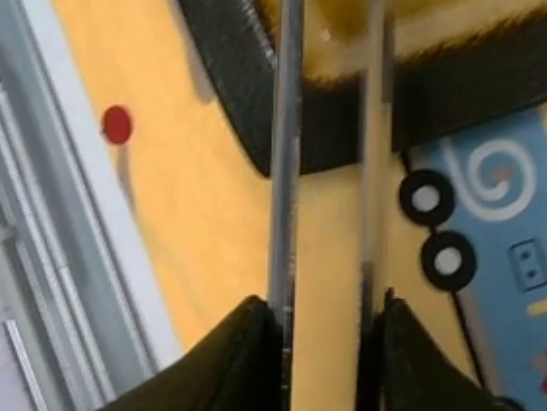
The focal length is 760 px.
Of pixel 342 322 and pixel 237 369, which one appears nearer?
pixel 237 369

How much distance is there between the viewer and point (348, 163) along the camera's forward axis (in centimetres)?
22.8

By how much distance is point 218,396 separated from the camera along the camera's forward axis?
0.10 m

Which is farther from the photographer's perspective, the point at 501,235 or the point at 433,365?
the point at 501,235

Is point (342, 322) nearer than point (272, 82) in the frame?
No

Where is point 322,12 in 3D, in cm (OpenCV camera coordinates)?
(1.6, -5.9, 23.6)

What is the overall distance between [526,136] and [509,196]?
0.74 inches

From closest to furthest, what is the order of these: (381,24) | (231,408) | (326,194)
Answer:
(231,408) < (381,24) < (326,194)

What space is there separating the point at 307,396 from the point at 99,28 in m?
0.15

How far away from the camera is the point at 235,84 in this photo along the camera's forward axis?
0.775ft

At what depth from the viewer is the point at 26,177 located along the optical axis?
306 mm

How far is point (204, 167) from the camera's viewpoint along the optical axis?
0.27 m

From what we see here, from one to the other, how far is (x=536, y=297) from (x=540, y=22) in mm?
83

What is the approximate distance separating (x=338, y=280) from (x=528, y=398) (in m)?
0.07

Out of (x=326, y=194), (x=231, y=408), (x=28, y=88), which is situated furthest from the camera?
(x=28, y=88)

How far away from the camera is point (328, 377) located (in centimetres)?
26.1

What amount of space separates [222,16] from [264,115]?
1.28 inches

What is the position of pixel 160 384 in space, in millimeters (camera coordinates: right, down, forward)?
(-15, 24, 101)

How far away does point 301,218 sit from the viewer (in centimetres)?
25.5

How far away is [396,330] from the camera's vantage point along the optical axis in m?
0.12

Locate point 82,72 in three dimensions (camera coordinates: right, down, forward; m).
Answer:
(-0.069, -0.048, 0.288)

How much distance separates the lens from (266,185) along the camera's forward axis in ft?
0.85

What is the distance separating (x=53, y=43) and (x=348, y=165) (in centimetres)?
12.8
